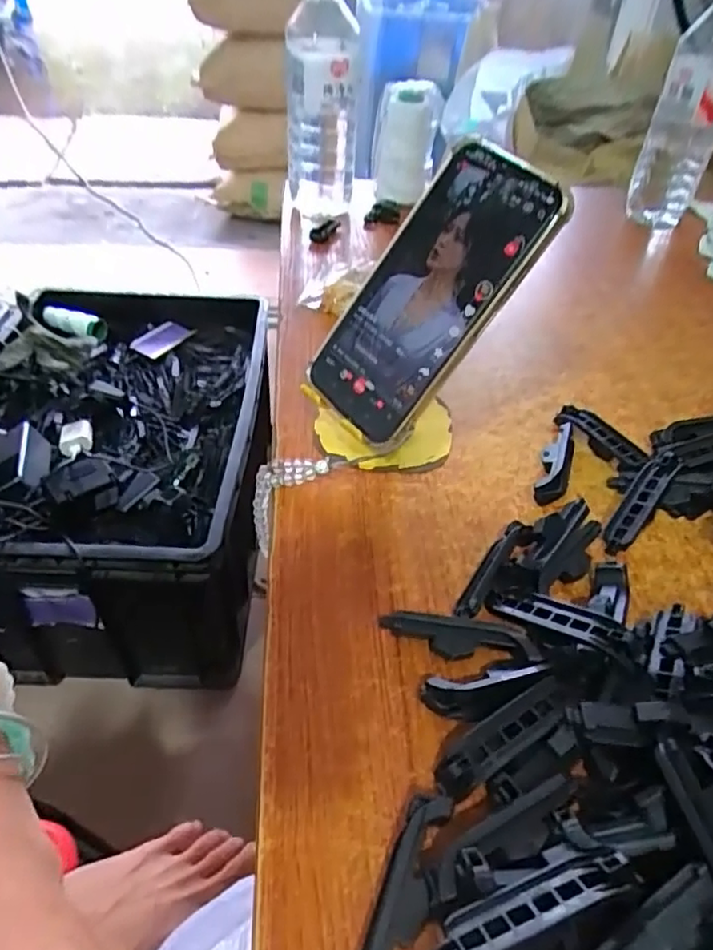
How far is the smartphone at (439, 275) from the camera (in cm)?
35.8
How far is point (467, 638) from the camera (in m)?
0.294
